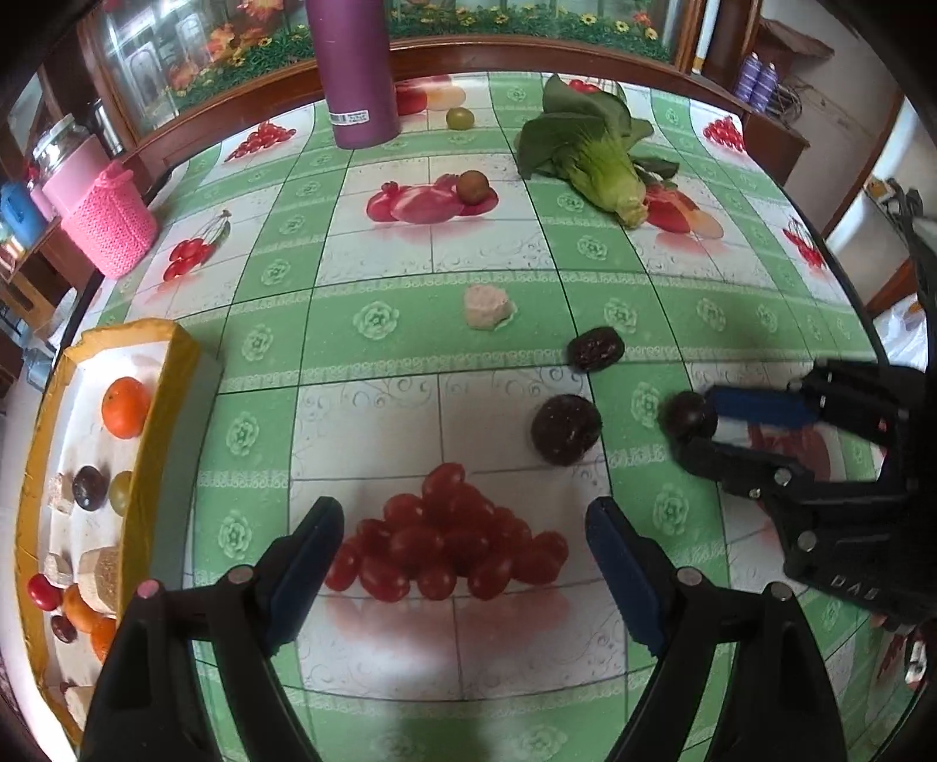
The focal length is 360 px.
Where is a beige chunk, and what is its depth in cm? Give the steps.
Pixel: (489, 306)
Endpoints: (489, 283), (489, 330)
Size in the image = 330 - 283 = 47 px
Real size ≈ 2.2 cm
Depth = focal length × real size / size in the image = 360 × 2.2 / 47 = 16.9 cm
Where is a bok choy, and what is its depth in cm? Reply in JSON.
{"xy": [598, 165], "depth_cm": 18.1}
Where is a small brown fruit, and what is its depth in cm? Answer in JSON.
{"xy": [473, 186], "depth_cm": 19.4}
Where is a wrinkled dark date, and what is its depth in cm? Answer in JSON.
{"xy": [595, 349], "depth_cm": 14.4}
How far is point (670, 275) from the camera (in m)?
0.185
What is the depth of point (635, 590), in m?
0.072
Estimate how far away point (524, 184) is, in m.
0.220
